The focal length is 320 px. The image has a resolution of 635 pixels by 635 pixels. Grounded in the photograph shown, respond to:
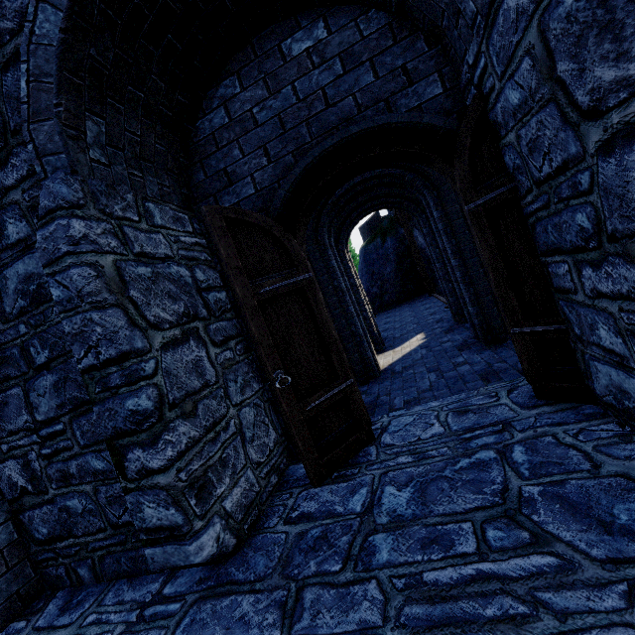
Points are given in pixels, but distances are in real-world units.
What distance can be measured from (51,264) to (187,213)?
1.49 m

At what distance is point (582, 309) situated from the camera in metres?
2.10

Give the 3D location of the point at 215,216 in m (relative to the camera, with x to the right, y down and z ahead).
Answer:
(-0.88, -0.87, 2.74)

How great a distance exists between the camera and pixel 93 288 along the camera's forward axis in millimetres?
2066

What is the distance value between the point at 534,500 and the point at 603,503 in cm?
31

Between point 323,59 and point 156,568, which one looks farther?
point 323,59

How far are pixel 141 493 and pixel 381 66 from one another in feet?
12.8

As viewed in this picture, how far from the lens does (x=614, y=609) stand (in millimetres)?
1231

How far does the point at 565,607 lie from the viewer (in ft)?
4.25

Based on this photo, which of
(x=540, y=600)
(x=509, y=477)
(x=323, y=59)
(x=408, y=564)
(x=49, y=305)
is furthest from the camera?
(x=323, y=59)

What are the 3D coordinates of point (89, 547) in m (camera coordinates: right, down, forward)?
(-1.91, 1.93, 2.66)

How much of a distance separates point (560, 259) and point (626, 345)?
667mm

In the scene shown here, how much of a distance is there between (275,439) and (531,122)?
10.9 ft

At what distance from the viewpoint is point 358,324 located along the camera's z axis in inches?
213

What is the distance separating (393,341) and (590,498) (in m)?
6.07

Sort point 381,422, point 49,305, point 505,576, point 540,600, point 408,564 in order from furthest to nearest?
point 381,422 → point 49,305 → point 408,564 → point 505,576 → point 540,600

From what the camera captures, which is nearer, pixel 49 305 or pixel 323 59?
pixel 49 305

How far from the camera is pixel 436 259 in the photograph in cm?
680

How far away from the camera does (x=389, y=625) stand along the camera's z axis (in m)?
1.49

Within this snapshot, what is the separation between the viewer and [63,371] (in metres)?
2.47

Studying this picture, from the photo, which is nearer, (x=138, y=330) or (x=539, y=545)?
(x=539, y=545)

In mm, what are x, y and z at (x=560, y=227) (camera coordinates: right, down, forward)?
(1534, -568, 2008)

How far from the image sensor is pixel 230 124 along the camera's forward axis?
10.5 feet
